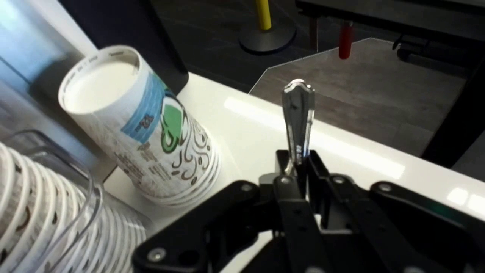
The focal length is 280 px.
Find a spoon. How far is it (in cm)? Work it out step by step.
Position in the image: (299, 109)
Edge pixels: (298, 79), (298, 165)
Size in the image = 165 - 79 = 86 px
Physical size ≈ 5.1 cm
Distance = focal length · physical size / size in the image = 280 · 5.1 / 86 = 16.6 cm
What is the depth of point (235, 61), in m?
1.665
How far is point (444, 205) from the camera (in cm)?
10.9
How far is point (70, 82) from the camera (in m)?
0.195
